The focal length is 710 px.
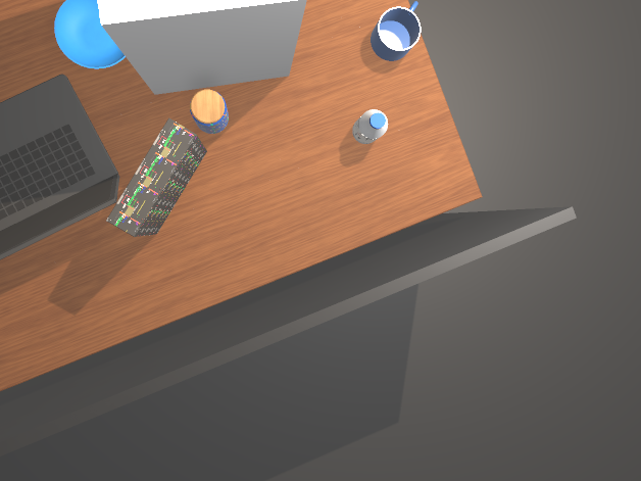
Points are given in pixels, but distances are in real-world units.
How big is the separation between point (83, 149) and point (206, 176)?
24.9 cm

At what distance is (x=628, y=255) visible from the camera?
7.310 ft

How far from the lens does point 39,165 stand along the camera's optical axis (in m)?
1.446

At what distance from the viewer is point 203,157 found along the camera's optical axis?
1488 millimetres

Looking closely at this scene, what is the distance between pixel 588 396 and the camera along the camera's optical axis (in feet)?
7.305

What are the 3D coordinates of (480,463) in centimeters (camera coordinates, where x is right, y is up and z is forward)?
(49.7, -69.3, 219.8)

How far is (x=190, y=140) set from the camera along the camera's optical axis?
1.205 metres

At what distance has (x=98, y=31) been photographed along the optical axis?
4.785 ft

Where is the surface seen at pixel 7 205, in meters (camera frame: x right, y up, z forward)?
(-0.623, 0.069, 1.443)

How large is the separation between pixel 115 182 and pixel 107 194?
0.075 m

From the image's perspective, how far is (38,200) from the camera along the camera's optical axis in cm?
144.7

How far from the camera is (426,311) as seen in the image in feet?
7.123

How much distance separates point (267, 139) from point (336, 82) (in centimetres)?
19.0

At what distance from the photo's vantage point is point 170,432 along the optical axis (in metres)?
2.109

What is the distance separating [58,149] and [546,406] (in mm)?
1617

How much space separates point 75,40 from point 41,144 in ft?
0.724

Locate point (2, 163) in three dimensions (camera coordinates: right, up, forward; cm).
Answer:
(-63.2, 15.3, 144.0)
